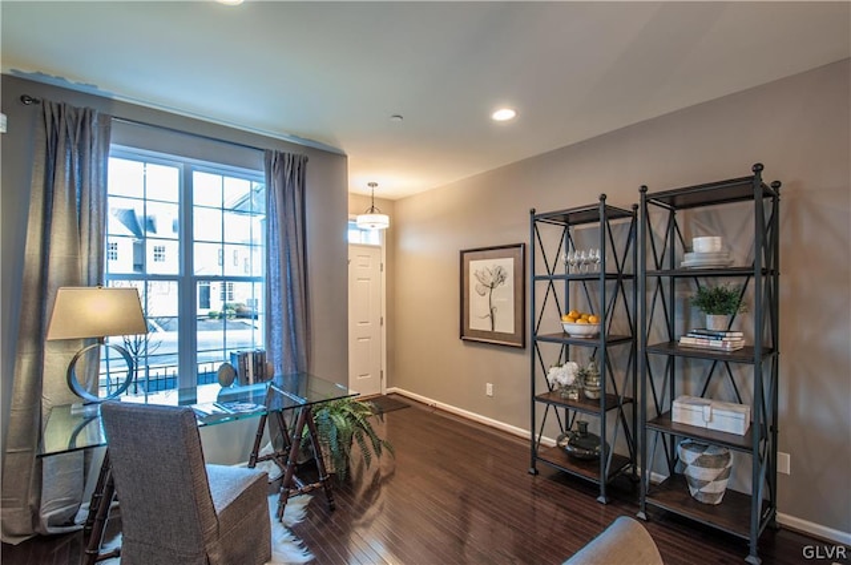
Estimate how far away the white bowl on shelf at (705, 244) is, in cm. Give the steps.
Edge pixels: (691, 244), (723, 244)
True size ≈ 18.4 cm
Size in the image = 723 - 691 = 32 px
Focal length ≈ 410 px
Depth = focal length * true size / size in the image = 410 * 18.4 / 32 = 235.7 cm
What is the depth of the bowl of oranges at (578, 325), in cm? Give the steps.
Edge pixels: (561, 323), (600, 323)
True size ≈ 28.3 cm
Size in the image = 600 - 561 = 39 px
Depth = focal length * true size / size in the image = 410 * 28.3 / 39 = 297.5 cm
